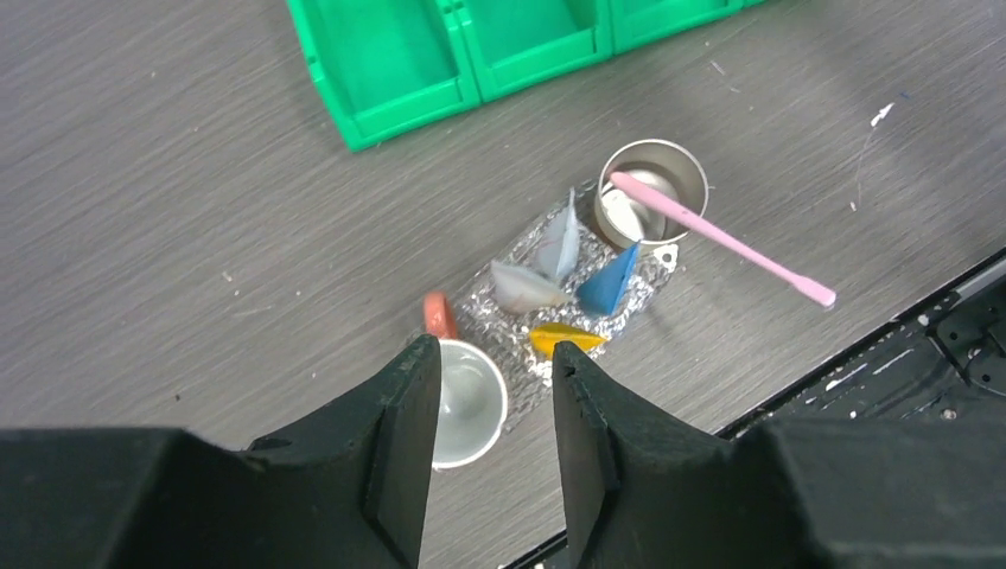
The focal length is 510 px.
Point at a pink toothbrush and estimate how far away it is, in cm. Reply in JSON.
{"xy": [637, 190], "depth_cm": 38.2}
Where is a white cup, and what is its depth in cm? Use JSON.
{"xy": [472, 388], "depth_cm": 38.9}
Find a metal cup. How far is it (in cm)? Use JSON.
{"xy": [655, 160], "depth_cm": 39.3}
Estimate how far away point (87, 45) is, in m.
0.486
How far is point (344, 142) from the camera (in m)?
0.466
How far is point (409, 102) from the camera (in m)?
0.425
